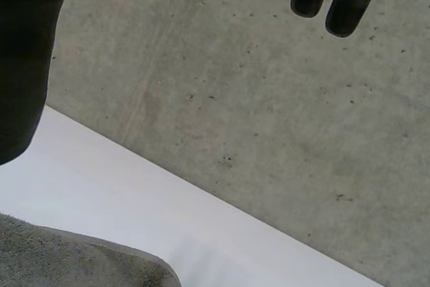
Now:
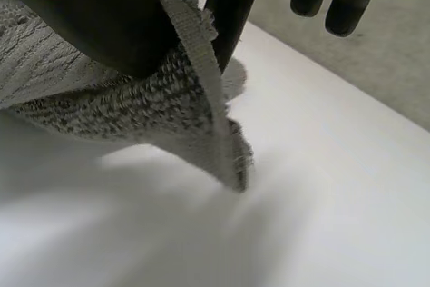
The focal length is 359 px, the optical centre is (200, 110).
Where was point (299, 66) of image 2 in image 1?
[179, 196]
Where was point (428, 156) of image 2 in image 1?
[301, 273]
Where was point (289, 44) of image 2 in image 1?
[168, 169]
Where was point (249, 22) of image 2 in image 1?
[127, 148]
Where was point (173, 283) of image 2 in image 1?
out of view
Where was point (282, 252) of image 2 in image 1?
out of view
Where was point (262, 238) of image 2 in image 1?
out of view
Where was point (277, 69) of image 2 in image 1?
[156, 208]
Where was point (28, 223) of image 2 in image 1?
out of view
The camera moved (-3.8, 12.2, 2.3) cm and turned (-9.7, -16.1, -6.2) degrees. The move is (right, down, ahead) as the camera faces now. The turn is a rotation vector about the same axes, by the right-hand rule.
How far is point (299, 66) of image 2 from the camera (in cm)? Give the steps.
Match in image 1: (179, 196)
Lens distortion: small
Without the rotation = (179, 196) rotated by (9.7, 16.1, 6.2) degrees = (275, 137)
Parallax in y = 137 - 66 = 71 px
Pixels from centre = 137 - 110 = 27 px
Depth = (focal length × move down - pixels from centre × move ahead) / parallax = (359 × 12.2 - 27 × 2.3) / 71 = (4379.8 - 62.1) / 71 = 4317.7 / 71 = 60.8 cm
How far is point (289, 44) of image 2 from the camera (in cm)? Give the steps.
Match in image 1: (168, 169)
Lens distortion: small
Without the rotation = (168, 169) rotated by (9.7, 16.1, 6.2) degrees = (267, 110)
Parallax in y = 110 - 44 = 66 px
Pixels from centre = 110 - 110 = 0 px
Depth = (focal length × move down - pixels from centre × move ahead) / parallax = (359 × 12.2 - 0 × 2.3) / 66 = (4379.8 - 0) / 66 = 4379.8 / 66 = 66.4 cm
